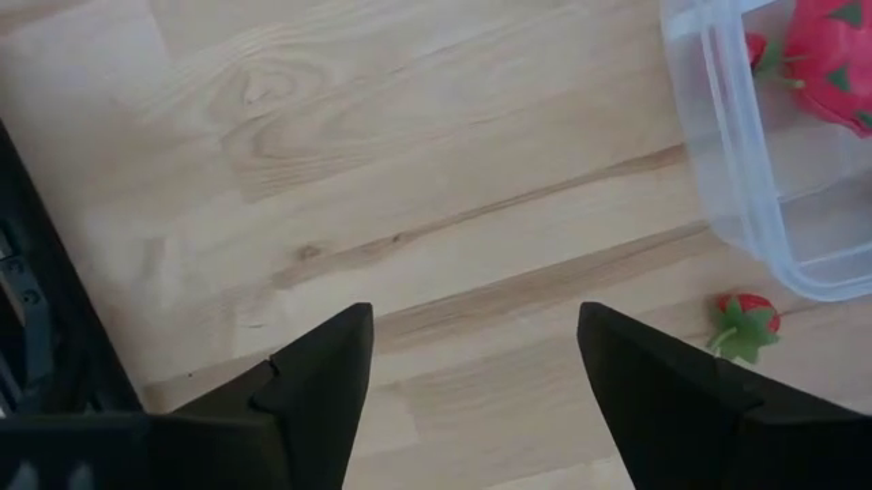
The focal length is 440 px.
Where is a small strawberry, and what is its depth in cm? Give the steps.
Position in the image: (750, 320)
Edges: (741, 357), (751, 294)
Span in the image = sqrt((751 - 741)^2 + (357 - 294)^2) = 64 px
Real span ≈ 3.8 cm
Depth = focal length * real span / span in the image = 440 * 3.8 / 64 = 26.1 cm
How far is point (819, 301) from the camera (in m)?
0.269
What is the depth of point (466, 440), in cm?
29.9
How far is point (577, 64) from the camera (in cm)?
24.8
